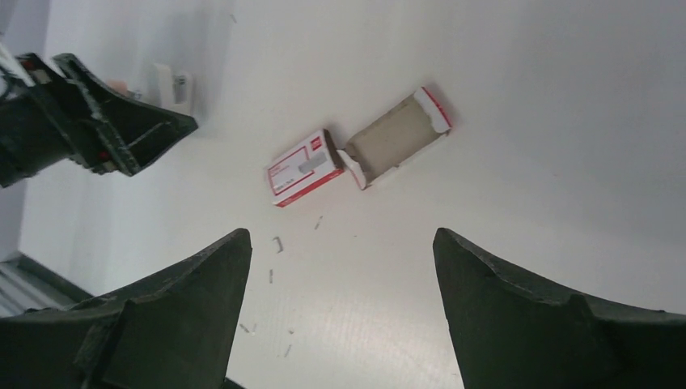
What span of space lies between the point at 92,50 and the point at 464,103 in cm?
54.3

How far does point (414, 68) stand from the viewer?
0.253 metres

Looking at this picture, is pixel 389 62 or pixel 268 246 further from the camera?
pixel 268 246

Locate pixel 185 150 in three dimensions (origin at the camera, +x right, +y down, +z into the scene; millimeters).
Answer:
(-177, -49, 381)

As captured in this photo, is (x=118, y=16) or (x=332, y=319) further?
(x=118, y=16)

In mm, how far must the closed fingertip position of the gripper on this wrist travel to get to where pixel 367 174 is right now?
118

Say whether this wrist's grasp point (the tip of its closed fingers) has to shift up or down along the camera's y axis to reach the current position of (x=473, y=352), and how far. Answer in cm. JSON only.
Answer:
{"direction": "down", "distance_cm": 3.1}

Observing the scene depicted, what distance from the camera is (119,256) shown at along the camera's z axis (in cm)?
43.7

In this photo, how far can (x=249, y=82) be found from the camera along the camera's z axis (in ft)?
1.105

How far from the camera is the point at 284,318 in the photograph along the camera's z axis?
11.86 inches

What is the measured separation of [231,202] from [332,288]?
13.7 centimetres

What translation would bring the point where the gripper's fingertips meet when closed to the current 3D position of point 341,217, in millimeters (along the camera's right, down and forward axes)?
(-2, 1, 128)

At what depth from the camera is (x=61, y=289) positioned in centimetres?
51.1

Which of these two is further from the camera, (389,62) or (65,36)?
(65,36)

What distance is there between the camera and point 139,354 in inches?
2.66

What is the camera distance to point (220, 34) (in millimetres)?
362

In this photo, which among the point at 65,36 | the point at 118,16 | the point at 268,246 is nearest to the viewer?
the point at 268,246

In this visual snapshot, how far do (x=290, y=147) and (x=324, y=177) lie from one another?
0.056 m

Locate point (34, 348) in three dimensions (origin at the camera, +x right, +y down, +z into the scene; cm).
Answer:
(-4.2, 2.1, 4.7)

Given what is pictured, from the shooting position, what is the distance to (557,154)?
20.5cm

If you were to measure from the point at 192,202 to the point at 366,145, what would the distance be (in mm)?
213

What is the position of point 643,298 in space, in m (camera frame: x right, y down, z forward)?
(0.158, 0.055, 0.183)

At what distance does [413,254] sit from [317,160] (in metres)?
0.101

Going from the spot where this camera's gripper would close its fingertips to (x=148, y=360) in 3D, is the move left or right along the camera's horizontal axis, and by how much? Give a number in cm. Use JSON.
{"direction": "left", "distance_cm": 3.9}

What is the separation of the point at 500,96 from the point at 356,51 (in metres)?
0.118

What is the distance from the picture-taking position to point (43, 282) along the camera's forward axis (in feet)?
1.774

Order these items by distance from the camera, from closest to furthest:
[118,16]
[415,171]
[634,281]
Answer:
1. [634,281]
2. [415,171]
3. [118,16]
